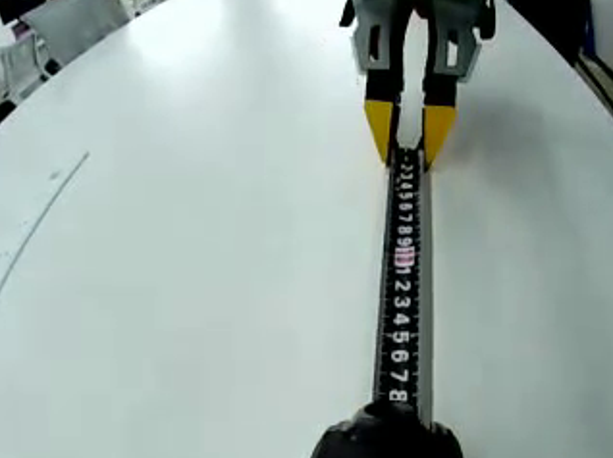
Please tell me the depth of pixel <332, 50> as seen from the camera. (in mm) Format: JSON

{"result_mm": 508}

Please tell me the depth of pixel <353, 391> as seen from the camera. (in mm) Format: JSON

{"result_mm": 180}

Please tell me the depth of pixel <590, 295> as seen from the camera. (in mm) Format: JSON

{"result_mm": 187}

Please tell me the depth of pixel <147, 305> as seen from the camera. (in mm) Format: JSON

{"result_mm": 251}

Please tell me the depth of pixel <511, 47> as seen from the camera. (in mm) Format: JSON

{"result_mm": 464}

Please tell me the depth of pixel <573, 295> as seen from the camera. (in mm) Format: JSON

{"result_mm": 189}

